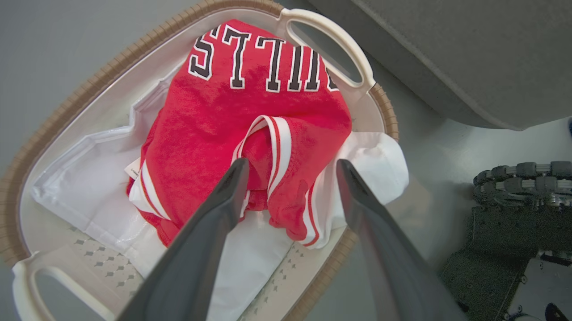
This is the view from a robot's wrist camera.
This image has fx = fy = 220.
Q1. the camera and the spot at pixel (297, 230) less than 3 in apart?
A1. Nope

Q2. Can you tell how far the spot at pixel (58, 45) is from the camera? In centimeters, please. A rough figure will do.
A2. Approximately 30 cm

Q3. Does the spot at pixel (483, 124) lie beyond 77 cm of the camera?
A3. Nope

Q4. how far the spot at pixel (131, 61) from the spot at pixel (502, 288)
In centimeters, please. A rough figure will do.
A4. Approximately 44 cm

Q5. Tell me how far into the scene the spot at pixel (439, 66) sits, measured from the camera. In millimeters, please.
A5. Approximately 278 mm

